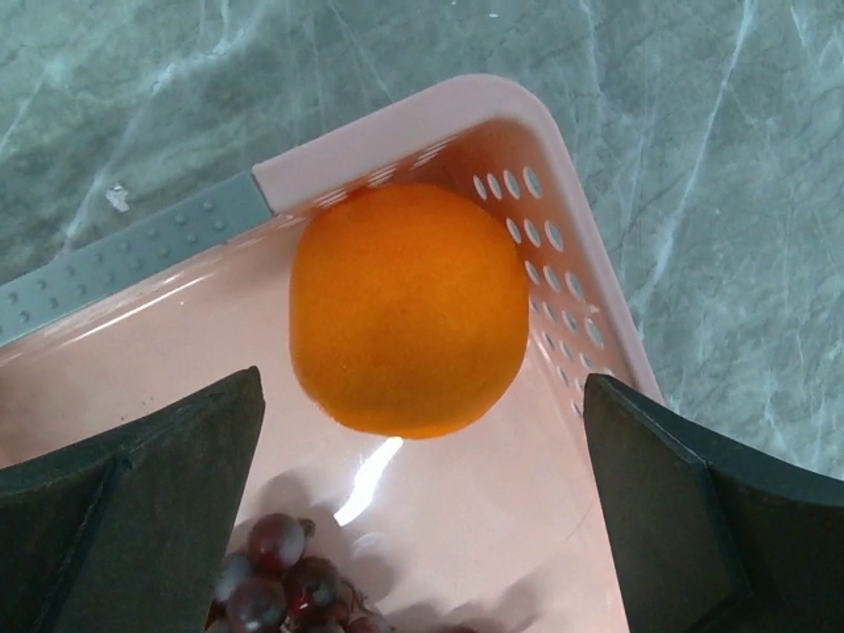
How wide does the hand have to open to take the orange ball in cm? Tell me briefly. Answer: Approximately 6.4 centimetres.
Need the farther of the orange ball and the pink basket from the camera. Answer in a sentence. Answer: The pink basket is the farther one.
